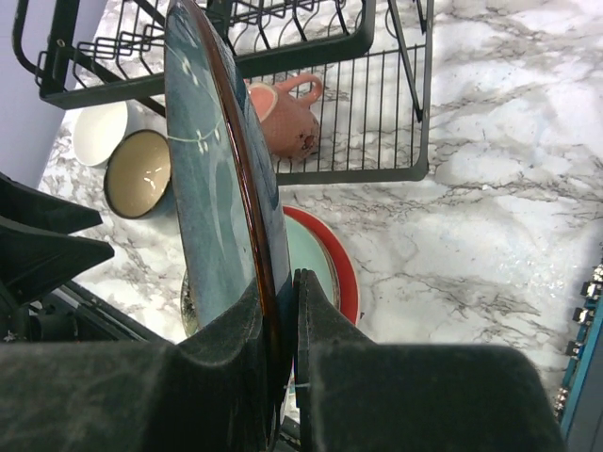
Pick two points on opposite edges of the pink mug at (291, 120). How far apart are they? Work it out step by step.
Real size ≈ 8.6 cm
Opposite edges: (284, 81), (299, 158)
Size in the image = √((299 - 284)² + (158 - 81)²) = 78 px
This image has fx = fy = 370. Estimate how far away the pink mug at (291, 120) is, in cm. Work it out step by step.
Depth = focal length · real size / size in the image = 370 · 8.6 / 78 = 40.8 cm
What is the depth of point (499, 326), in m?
0.35
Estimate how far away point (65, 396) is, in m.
0.03
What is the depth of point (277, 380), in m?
0.11
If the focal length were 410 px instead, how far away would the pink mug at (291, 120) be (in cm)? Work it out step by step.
Depth = focal length · real size / size in the image = 410 · 8.6 / 78 = 45.2 cm
